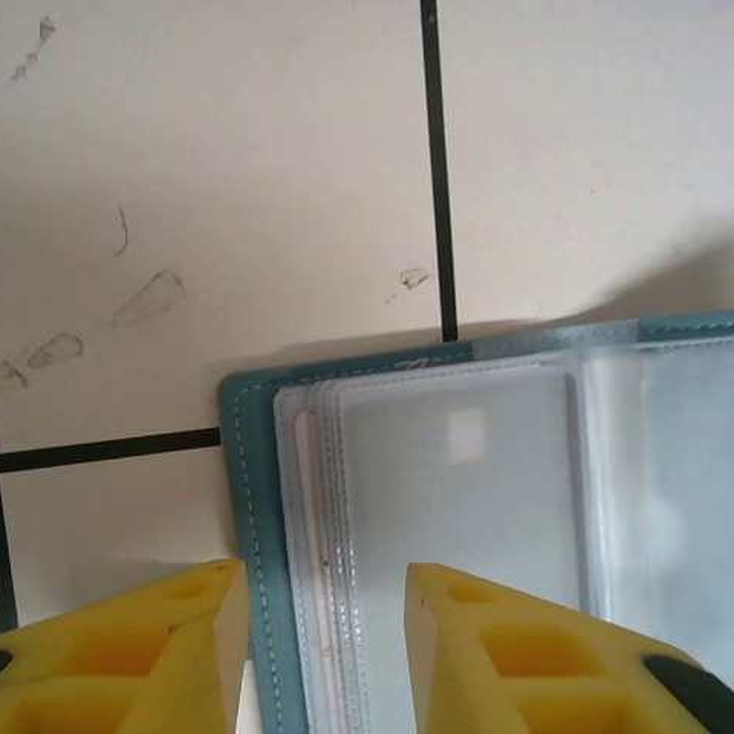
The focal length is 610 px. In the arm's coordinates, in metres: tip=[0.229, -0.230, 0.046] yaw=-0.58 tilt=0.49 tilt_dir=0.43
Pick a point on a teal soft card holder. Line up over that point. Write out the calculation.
Teal soft card holder: pixel (690, 405)
Going straight down, the gripper lands at: (282, 526)
Gap right in the picture ~ 0.094 m
Gap up in the picture ~ 0.023 m
Picture right, in the arm's axes = (cos(yaw), sin(yaw)) = (cos(-0.58), sin(-0.58)) = (0.836, -0.548)
Picture up, in the arm's axes = (-sin(yaw), cos(yaw)) = (0.548, 0.836)
Move = gap right * picture right + gap up * picture up = 0.094 * (0.836, -0.548) + 0.023 * (0.548, 0.836) = (0.091, -0.032) m
New position = tip + move = (0.229, -0.230) + (0.091, -0.032) = (0.320, -0.262) m
Length of the move = sqrt(0.091**2 + (-0.032)**2) = 0.096 m
Lined up before the move (within 0.02 m)? 0.096 >= 0.02, so no
